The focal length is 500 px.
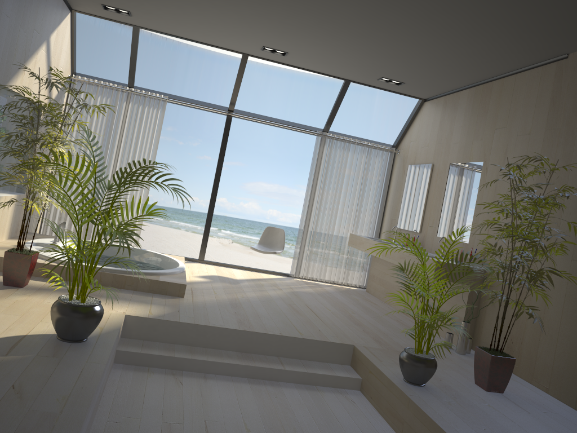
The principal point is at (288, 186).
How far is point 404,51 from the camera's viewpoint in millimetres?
5000

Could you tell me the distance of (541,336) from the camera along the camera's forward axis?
13.0 feet

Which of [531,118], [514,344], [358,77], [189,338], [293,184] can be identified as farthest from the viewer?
[293,184]

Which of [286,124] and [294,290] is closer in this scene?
[294,290]

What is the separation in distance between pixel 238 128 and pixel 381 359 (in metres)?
13.9

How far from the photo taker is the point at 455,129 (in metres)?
5.86

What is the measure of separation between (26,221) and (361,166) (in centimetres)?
436

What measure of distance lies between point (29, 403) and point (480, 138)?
185 inches

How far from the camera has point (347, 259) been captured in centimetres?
715

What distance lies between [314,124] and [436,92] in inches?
439

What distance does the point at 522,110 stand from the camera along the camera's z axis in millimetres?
4728

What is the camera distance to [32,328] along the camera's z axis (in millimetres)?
3046

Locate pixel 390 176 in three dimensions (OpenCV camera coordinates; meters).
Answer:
(1.50, -0.14, 7.35)

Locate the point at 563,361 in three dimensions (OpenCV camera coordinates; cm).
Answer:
(205, 130, 371)

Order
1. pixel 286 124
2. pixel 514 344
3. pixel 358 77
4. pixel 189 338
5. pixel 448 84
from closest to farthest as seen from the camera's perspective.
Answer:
pixel 189 338 → pixel 514 344 → pixel 448 84 → pixel 358 77 → pixel 286 124

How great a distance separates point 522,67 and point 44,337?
462 cm

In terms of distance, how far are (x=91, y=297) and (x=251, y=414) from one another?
1237 millimetres

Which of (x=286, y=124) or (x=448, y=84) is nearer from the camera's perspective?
(x=448, y=84)

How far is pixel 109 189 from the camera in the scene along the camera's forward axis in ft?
10.9

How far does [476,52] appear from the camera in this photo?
465 centimetres

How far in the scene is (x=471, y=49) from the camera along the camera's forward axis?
15.1 ft

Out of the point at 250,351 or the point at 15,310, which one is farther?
the point at 250,351

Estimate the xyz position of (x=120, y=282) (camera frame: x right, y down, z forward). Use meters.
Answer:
(-1.51, 0.86, 4.47)
